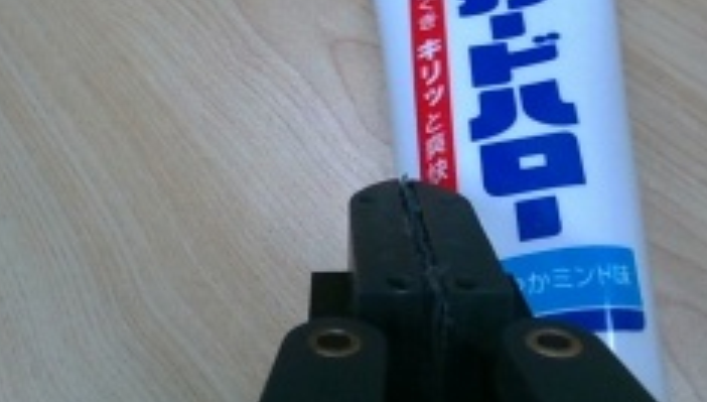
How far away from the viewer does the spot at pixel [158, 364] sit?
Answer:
From the viewpoint of this photo, the spot at pixel [158, 364] is 146 millimetres away.
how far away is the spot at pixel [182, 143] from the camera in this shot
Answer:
The spot at pixel [182, 143] appears at a camera distance of 168 millimetres.
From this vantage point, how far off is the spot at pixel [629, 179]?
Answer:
The distance between the lens and the spot at pixel [629, 179] is 115 millimetres.
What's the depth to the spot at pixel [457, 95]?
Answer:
The distance between the lens and the spot at pixel [457, 95] is 127 millimetres.
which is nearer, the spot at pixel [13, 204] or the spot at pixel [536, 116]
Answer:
Comparing how far the spot at pixel [13, 204] and the spot at pixel [536, 116] are from the camera, the nearer is the spot at pixel [536, 116].
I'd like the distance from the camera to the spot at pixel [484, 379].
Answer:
By my estimate, the spot at pixel [484, 379] is 77 millimetres from the camera.
